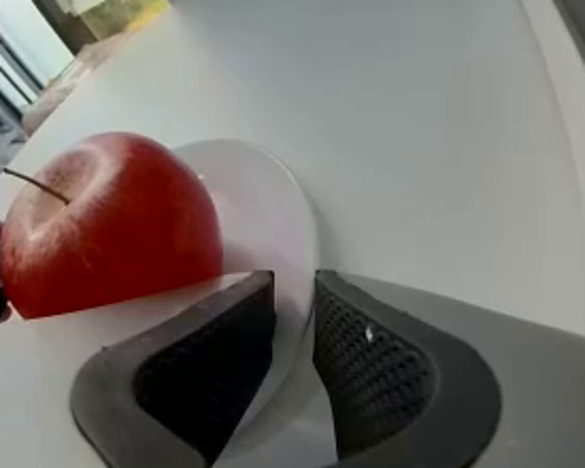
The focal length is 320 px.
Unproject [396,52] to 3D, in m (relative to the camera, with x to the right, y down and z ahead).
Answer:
(0.069, -0.112, 0.177)

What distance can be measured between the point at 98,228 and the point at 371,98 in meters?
0.149

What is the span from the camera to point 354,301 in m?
0.097

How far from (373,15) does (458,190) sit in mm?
171

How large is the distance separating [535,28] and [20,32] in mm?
2087

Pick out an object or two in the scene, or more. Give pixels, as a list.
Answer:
- small white plate (264, 192)
- red apple (109, 222)

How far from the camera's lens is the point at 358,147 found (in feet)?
0.510

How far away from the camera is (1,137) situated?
2158 mm

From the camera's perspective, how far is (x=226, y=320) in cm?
9.2

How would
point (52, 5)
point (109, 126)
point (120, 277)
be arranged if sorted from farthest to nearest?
point (52, 5), point (109, 126), point (120, 277)

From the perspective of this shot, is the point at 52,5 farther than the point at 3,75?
No

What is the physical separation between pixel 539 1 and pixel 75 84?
758 mm

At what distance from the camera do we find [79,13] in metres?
0.995

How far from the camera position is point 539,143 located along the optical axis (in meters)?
0.118

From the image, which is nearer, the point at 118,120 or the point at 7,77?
the point at 118,120

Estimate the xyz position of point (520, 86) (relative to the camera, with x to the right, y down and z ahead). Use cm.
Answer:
(11.8, -6.6, 13.2)

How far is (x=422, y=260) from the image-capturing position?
0.395 ft

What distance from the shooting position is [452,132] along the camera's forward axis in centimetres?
13.8
